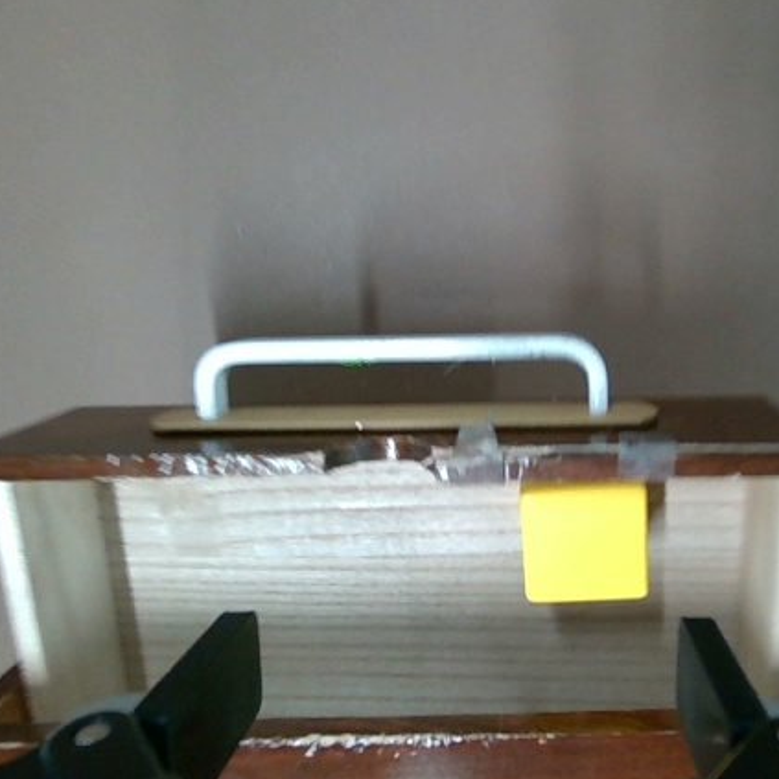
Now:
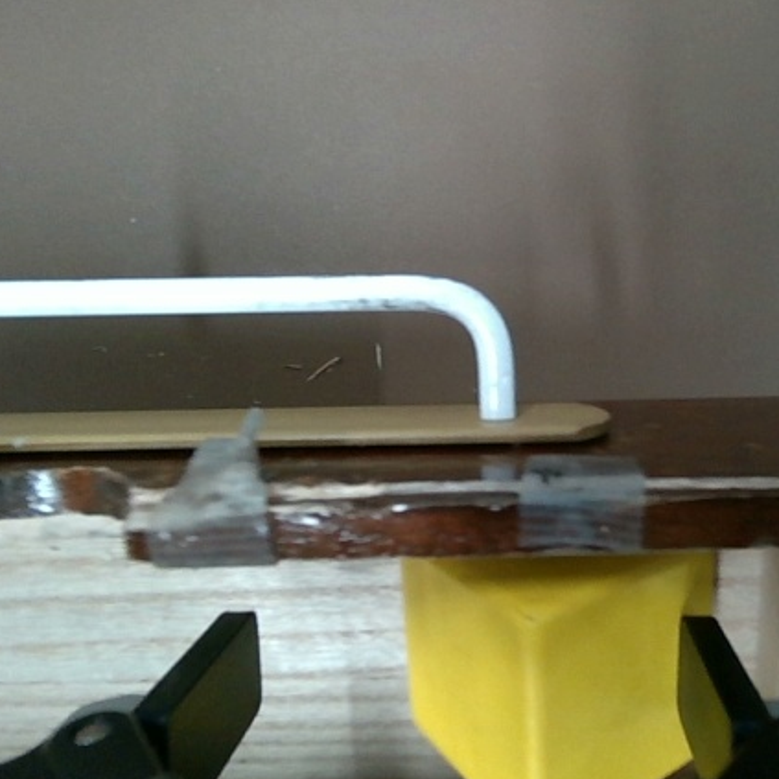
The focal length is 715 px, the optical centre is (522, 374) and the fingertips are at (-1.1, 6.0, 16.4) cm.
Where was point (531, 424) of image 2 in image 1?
[617, 415]
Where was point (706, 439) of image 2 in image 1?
[707, 423]
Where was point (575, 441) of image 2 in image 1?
[641, 425]
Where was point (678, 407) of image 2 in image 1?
[694, 403]
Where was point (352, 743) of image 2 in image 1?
[490, 594]
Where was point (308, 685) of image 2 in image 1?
[478, 561]
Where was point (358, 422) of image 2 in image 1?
[527, 414]
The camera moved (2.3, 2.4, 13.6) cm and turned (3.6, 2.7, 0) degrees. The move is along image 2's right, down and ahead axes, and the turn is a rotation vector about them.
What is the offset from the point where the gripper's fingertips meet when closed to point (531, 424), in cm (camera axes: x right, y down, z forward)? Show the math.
Same point in image 1: (617, 415)
Lens distortion: small
With the camera's turn undone = (617, 415) rotated by (-3.6, -2.7, 0) degrees = (583, 460)
Parallax in x = 583 - 531 = 52 px
Pixels from centre = 583 - 522 = 61 px
Depth = (focal length * move right - pixels from centre * move ahead) / parallax = (715 * 2.3 - 61 * 13.6) / 52 = (1644.5 - 829.6) / 52 = 814.9 / 52 = 15.7 cm
Right of the camera = (x - centre x) * depth / focal length = (531 - 522) * 15.7 / 715 = 0.2 cm
Down from the camera = (y - centre y) * depth / focal length = (424 - 374) * 15.7 / 715 = 1.1 cm
Offset = (right, down, depth) - fingertips = (0.2, 1.1, 15.7) - (-1.1, 6.0, 16.4) = (1.3, -4.9, -0.7) cm
Between the fingers? no
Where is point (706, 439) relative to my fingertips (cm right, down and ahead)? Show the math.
Same point in image 1: (707, 423)
Lens distortion: small, but the shift is too small to rely on once the turn is undone
Depth by eye: about 14.5 cm
Right of the camera = (x - centre x) * depth / focal length = (706 - 522) * 14.5 / 715 = 3.7 cm
Down from the camera = (y - centre y) * depth / focal length = (439 - 374) * 14.5 / 715 = 1.3 cm
Offset = (right, down, depth) - fingertips = (3.7, 1.3, 14.5) - (-1.1, 6.0, 16.4) = (4.8, -4.7, -1.9) cm
Between the fingers? no
